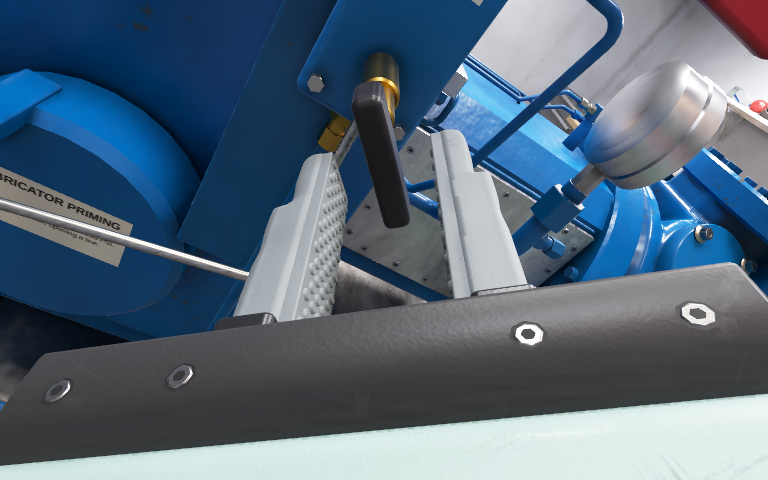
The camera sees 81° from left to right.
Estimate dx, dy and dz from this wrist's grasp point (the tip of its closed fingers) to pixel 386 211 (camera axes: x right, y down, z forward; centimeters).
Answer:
(0.0, 1.4, 0.7)

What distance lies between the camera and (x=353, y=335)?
65 millimetres

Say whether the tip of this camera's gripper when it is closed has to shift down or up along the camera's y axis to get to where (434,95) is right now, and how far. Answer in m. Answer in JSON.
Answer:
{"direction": "up", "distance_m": 0.043}

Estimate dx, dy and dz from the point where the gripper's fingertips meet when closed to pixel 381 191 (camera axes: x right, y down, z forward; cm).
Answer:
(-0.2, 0.8, 0.2)

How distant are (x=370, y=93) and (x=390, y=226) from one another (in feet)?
0.157

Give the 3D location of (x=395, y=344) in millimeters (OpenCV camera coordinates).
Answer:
(2, 15, 62)

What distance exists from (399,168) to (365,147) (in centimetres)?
1.6

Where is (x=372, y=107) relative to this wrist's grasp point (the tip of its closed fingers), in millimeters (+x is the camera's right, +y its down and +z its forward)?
(-4, -16, -17)

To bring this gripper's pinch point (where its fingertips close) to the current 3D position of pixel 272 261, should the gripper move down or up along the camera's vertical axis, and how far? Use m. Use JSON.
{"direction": "down", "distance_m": 0.029}

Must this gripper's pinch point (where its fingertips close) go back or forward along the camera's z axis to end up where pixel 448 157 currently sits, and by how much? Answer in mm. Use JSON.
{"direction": "back", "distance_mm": 24}

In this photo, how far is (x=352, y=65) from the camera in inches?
7.86

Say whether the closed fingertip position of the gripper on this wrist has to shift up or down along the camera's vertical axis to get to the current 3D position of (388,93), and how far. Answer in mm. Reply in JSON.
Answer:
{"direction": "up", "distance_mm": 30}

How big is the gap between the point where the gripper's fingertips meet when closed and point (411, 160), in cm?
41.3

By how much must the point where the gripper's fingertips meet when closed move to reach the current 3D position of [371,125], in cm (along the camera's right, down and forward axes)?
(-0.5, -1.1, -1.3)

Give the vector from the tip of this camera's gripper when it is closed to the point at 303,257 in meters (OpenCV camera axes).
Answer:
(-0.020, 0.028, -0.046)

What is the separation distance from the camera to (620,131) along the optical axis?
250 millimetres

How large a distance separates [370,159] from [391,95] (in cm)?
3.5

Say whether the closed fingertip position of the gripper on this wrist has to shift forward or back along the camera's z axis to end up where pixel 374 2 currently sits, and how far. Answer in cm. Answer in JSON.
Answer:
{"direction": "forward", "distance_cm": 3.3}

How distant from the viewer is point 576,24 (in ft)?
12.379

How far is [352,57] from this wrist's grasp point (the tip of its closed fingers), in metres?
0.075
